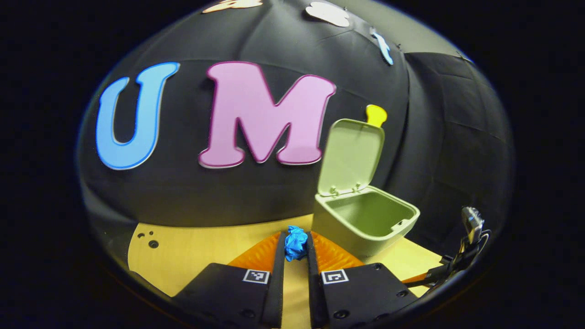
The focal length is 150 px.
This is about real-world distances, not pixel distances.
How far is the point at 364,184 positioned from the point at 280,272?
0.354 metres

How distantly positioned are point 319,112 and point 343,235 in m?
0.366

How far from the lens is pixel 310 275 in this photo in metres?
0.069

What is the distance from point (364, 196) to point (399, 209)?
111 millimetres

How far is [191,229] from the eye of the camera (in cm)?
43.8

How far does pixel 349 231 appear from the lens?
19.6 cm

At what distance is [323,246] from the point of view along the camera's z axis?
0.362 feet

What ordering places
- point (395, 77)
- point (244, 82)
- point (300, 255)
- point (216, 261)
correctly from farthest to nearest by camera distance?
point (395, 77) > point (216, 261) > point (244, 82) > point (300, 255)

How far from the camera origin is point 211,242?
0.404 metres

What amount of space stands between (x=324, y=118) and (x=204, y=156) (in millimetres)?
360

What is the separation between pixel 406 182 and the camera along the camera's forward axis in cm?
52.5

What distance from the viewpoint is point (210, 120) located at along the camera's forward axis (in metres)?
0.294

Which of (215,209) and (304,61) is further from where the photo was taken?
(215,209)

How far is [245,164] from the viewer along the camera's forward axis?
15.23 inches

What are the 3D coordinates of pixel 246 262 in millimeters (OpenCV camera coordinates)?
(-33, 75, 79)

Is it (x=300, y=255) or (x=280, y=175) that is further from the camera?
(x=280, y=175)

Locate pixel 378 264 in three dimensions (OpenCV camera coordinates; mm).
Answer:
(54, 69, 61)

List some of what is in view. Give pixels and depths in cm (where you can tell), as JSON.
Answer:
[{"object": "blue crumpled paper", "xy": [296, 242], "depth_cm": 12.5}, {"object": "green garbage bin", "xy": [365, 219]}, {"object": "wooden desktop", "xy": [196, 246], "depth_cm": 36.1}]
